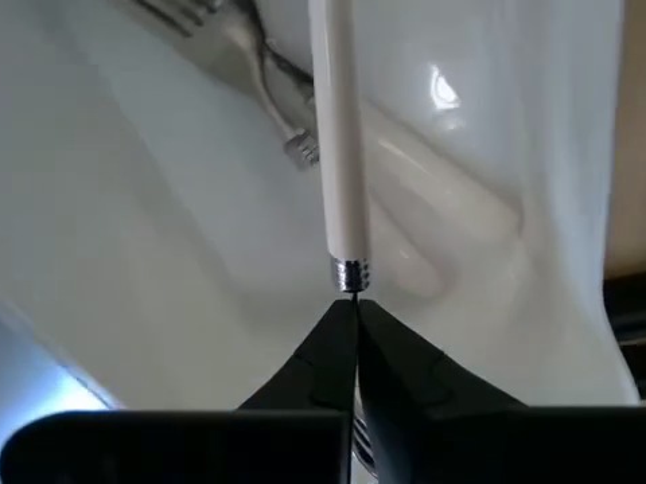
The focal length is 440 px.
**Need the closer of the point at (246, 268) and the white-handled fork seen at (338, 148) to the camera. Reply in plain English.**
It looks like the white-handled fork seen at (338, 148) is nearer.

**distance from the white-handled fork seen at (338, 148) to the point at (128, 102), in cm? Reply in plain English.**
Approximately 9 cm.

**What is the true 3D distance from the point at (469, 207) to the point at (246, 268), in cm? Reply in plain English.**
Around 9 cm.

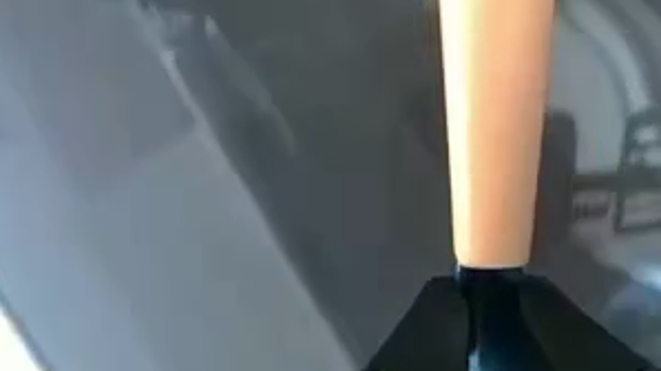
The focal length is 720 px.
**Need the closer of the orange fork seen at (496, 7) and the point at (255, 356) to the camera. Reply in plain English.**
It looks like the orange fork seen at (496, 7) is nearer.

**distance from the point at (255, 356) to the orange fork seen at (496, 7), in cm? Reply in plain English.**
Approximately 13 cm.

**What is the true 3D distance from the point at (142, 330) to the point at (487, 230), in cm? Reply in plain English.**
Around 12 cm.

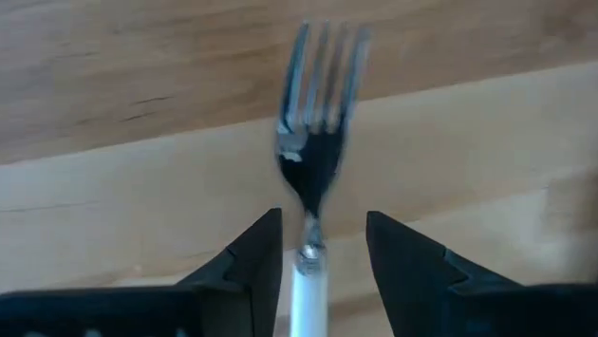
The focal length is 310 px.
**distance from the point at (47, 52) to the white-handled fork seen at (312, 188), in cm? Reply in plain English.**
Approximately 8 cm.

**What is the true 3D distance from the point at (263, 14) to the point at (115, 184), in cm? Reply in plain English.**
Around 7 cm.

